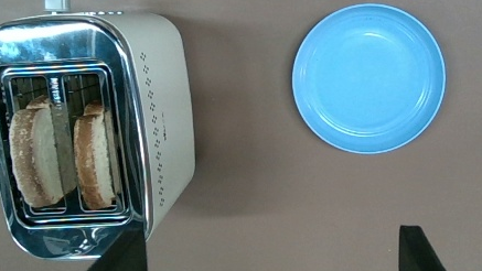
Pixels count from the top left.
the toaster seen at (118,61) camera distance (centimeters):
40.1
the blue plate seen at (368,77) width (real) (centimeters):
19.9
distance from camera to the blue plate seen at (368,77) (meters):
0.571
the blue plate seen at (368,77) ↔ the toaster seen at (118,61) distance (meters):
0.313
